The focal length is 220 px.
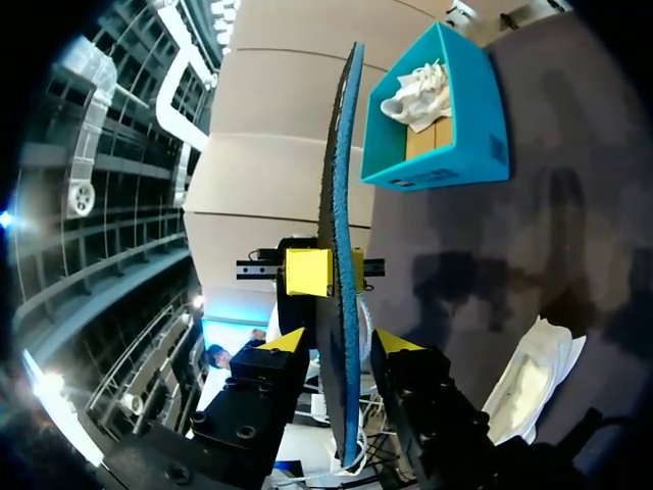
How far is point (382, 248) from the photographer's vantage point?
0.731m

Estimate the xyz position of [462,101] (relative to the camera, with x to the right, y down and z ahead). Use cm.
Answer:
(17.2, -21.1, 21.2)

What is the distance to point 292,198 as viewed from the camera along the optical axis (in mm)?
1493

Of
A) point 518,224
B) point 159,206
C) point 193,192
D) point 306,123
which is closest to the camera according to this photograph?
point 518,224

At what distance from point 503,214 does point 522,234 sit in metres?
0.052

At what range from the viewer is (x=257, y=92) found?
129.0 centimetres

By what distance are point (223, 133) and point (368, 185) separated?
1328mm

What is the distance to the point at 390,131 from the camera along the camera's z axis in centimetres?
55.8

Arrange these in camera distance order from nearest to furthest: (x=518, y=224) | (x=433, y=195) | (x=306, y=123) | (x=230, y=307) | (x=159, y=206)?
(x=518, y=224), (x=433, y=195), (x=306, y=123), (x=230, y=307), (x=159, y=206)

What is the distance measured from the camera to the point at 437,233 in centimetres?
45.5

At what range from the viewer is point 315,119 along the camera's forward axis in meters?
1.538

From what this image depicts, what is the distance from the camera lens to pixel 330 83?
1.363 meters

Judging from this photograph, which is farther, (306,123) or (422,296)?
(306,123)

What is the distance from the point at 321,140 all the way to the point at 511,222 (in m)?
1.717

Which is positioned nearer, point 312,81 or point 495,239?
point 495,239

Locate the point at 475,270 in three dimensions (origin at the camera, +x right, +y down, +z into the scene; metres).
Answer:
(0.246, 0.034, 0.336)

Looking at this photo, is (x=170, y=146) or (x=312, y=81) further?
(x=170, y=146)

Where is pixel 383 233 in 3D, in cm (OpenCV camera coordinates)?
(14.6, -6.2, 73.2)

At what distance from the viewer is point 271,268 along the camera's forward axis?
0.177 metres

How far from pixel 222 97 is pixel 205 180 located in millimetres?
736

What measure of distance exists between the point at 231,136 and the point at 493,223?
6.148ft

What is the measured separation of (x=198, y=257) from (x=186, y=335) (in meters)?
4.867

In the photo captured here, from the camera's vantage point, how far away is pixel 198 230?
53.60 inches
